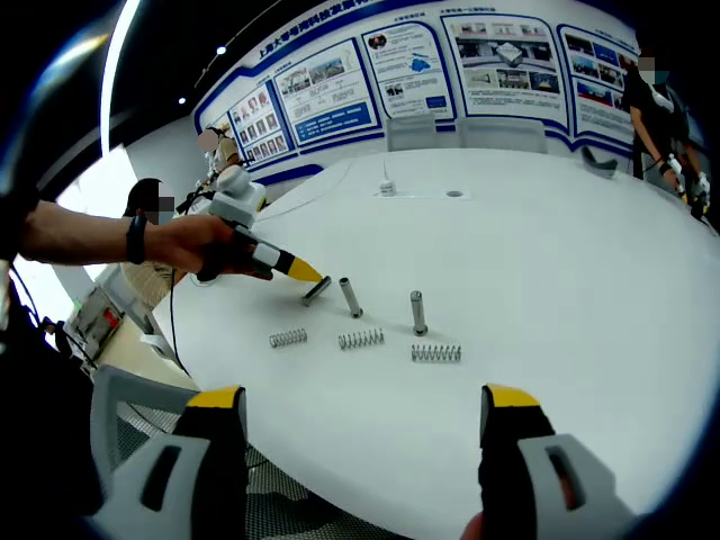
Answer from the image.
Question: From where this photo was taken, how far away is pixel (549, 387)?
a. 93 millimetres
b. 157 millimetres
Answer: b.

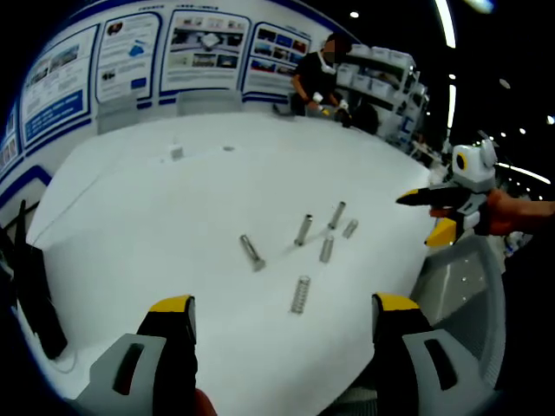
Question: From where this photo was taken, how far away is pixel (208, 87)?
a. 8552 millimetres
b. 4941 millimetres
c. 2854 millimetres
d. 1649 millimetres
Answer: d.

